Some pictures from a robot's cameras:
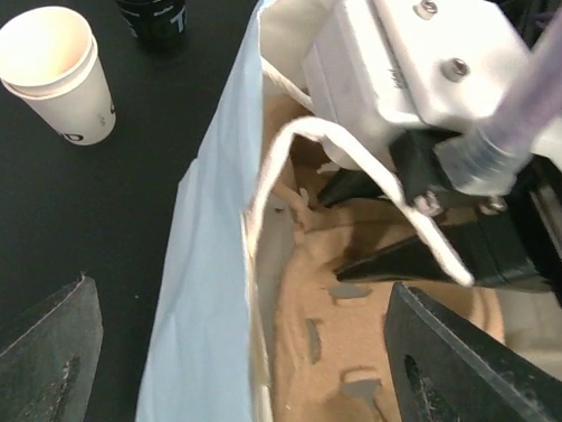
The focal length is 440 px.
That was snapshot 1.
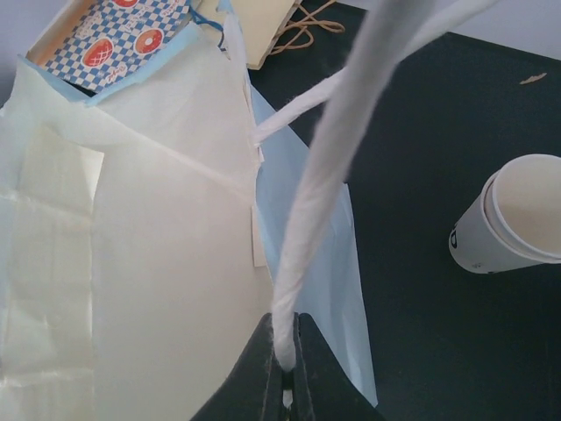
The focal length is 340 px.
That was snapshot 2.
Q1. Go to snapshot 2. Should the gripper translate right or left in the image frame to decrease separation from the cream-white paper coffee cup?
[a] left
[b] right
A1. [b] right

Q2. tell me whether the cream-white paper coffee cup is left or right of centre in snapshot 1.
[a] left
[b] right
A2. [a] left

